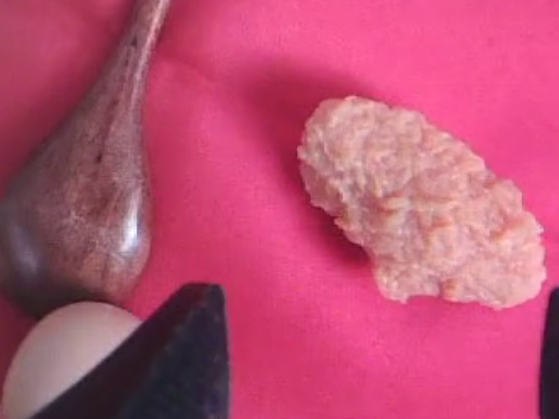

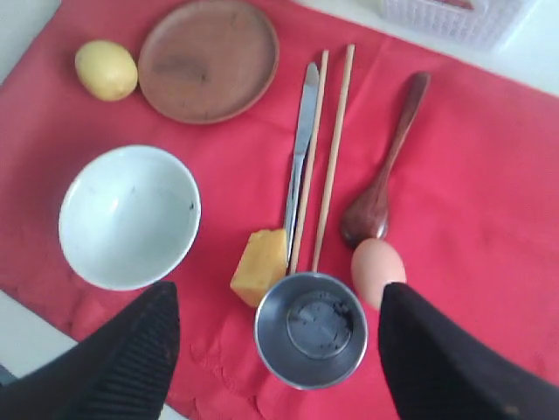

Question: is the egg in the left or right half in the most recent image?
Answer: right

